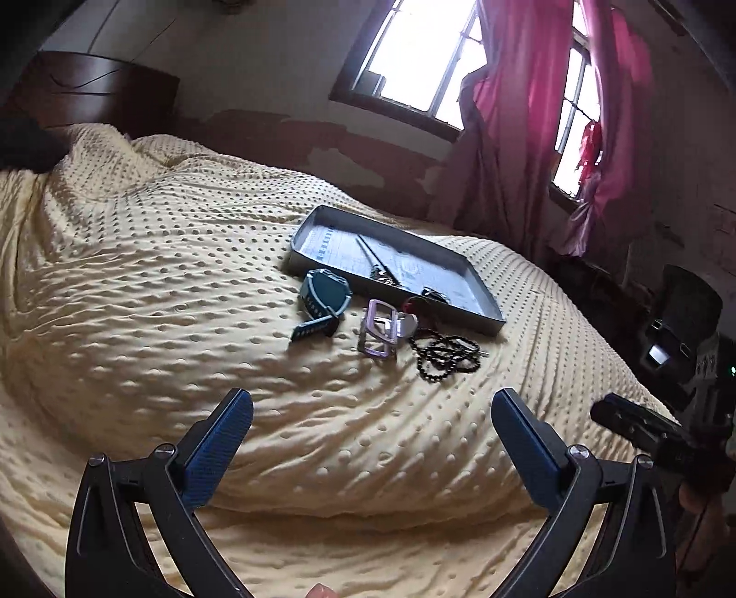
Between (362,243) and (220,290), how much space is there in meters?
0.323

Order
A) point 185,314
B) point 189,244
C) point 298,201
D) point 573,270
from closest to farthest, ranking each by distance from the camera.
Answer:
point 185,314
point 189,244
point 298,201
point 573,270

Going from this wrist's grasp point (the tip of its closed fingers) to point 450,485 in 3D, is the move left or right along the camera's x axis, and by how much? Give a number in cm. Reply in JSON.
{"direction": "right", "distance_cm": 6.6}

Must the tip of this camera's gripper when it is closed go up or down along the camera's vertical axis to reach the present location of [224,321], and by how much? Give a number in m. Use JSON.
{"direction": "up", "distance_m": 0.025}

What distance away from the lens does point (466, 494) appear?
194 millimetres

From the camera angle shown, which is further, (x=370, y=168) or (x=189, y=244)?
(x=370, y=168)

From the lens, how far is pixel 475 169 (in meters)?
1.155

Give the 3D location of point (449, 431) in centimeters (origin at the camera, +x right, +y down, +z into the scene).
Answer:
(6.9, 10.5, 22.3)

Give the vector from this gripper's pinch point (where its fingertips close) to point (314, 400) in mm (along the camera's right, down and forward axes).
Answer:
(-43, 36, 80)

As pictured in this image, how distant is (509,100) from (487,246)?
0.915 meters

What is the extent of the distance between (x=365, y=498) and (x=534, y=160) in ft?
4.656

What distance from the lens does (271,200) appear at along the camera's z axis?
0.537m

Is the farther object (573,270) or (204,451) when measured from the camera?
(573,270)

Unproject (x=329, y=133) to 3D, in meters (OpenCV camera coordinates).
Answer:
(-0.185, -0.817, 1.114)

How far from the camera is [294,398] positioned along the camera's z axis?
8.03 inches

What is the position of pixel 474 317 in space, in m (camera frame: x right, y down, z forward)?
(0.155, 0.011, 0.398)

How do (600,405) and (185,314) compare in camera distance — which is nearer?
(600,405)

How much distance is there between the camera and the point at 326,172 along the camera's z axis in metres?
1.203

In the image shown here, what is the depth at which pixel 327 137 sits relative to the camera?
1122 mm

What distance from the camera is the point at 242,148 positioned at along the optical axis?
1118 mm

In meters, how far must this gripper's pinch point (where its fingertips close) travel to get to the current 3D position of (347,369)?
0.123

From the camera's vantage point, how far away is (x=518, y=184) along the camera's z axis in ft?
3.603

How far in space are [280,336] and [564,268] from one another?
4.950ft

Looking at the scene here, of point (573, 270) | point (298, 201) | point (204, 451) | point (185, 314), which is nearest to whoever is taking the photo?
point (204, 451)

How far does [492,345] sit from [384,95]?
4.418 feet

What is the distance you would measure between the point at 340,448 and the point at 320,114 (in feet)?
4.442

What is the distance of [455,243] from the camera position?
691 mm
